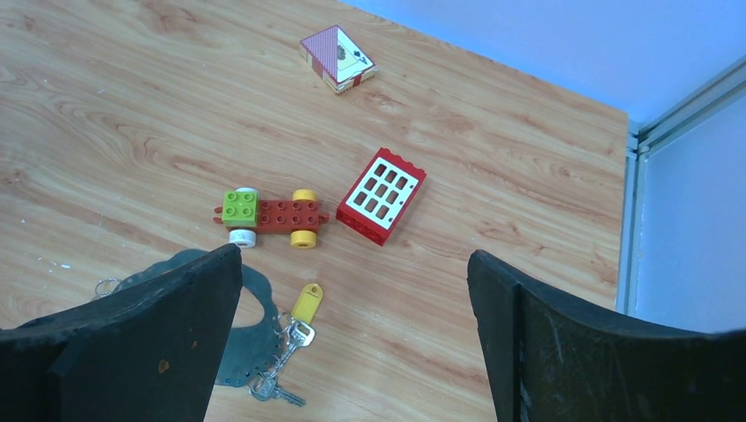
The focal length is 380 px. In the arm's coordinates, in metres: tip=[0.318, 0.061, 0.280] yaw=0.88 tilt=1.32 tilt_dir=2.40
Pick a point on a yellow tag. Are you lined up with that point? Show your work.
Yellow tag: pixel (306, 301)
Where the gripper would land if lowered vertically: (323, 334)
Error right in the picture ≈ -0.020 m
Error up in the picture ≈ 0.032 m
Picture right, in the arm's axes = (cos(yaw), sin(yaw)) = (cos(0.88), sin(0.88)) = (0.637, 0.771)
Picture up, in the arm's axes = (-sin(yaw), cos(yaw)) = (-0.771, 0.637)
Move = error right × picture right + error up × picture up = -0.020 × (0.637, 0.771) + 0.032 × (-0.771, 0.637) = (-0.037, 0.005) m
Target = tip + move = (0.318, 0.061) + (-0.037, 0.005) = (0.281, 0.066) m
Length of the move = √((-0.037)² + 0.005²) = 0.037 m
Lined up (within 0.02 m)? 0.037 ≥ 0.02, so no
